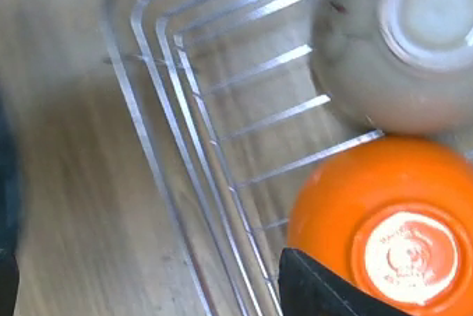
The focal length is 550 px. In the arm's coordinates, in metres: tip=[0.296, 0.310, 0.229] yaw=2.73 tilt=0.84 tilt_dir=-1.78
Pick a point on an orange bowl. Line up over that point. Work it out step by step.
Orange bowl: at (402, 217)
Going straight down, the gripper lands at: (231, 201)
Gap right in the image ≈ 0.090 m
Gap up in the image ≈ 0.000 m
Image right, in the arm's axes = (cos(yaw), sin(yaw)) = (cos(2.73), sin(2.73)) = (-0.916, 0.400)
Image up, in the arm's axes = (-sin(yaw), cos(yaw)) = (-0.400, -0.916)
Move = gap right × image right + gap up × image up = 0.090 × (-0.916, 0.400) + 0.000 × (-0.400, -0.916) = (-0.082, 0.036) m
Target = tip + move = (0.296, 0.310) + (-0.082, 0.036) = (0.214, 0.346) m
Length of the move = √((-0.082)² + 0.036²) = 0.090 m
Already lined up (within 0.02 m)? 0.090 ≥ 0.02, so no
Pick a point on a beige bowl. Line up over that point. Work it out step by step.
Beige bowl: at (426, 24)
Going straight down, the gripper lands at: (231, 201)
Gap right in the image ≈ 0.097 m
Gap up in the image ≈ 0.087 m
Image right, in the arm's axes = (cos(yaw), sin(yaw)) = (cos(2.73), sin(2.73)) = (-0.916, 0.400)
Image up, in the arm's axes = (-sin(yaw), cos(yaw)) = (-0.400, -0.916)
Move = gap right × image right + gap up × image up = 0.097 × (-0.916, 0.400) + 0.087 × (-0.400, -0.916) = (-0.124, -0.041) m
Target = tip + move = (0.296, 0.310) + (-0.124, -0.041) = (0.172, 0.269) m
Length of the move = √((-0.124)² + (-0.041)²) = 0.131 m
Already lined up (within 0.02 m)? 0.131 ≥ 0.02, so no
